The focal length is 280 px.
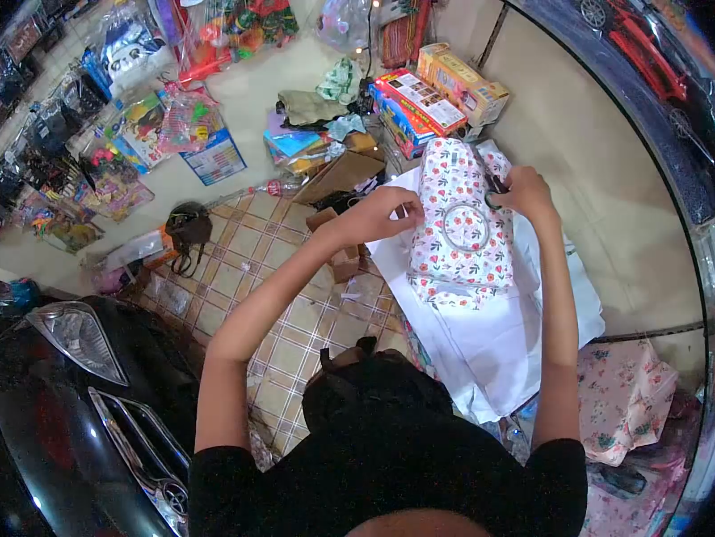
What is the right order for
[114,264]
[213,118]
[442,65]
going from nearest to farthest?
[442,65] → [213,118] → [114,264]

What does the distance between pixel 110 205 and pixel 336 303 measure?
135.1 centimetres

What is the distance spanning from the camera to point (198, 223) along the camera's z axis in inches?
56.52

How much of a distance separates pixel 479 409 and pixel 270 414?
1.189m

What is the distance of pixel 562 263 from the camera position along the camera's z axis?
288 millimetres

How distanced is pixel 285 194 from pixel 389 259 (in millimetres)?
1206

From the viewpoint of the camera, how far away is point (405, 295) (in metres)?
0.503

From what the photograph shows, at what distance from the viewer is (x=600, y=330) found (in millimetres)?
383

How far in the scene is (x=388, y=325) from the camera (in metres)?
1.442

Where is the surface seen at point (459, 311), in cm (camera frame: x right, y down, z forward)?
(18.1, 7.7, 46.1)

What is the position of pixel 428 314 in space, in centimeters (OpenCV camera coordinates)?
(12.7, 8.2, 48.1)

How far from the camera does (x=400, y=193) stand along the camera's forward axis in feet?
1.154

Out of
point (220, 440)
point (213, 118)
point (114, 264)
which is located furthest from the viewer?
point (114, 264)

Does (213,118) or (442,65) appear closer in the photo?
(442,65)

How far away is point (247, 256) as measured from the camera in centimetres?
149.0

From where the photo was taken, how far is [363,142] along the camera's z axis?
3.555 feet

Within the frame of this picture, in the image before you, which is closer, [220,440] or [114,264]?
[220,440]

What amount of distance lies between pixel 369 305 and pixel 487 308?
101.6 centimetres

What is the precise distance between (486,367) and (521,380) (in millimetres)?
82

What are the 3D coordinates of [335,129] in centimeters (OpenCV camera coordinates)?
(-8.6, -55.8, 100.3)

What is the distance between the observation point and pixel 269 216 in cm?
153.5

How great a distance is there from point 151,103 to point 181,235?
89.3 centimetres

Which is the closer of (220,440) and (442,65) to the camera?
(220,440)
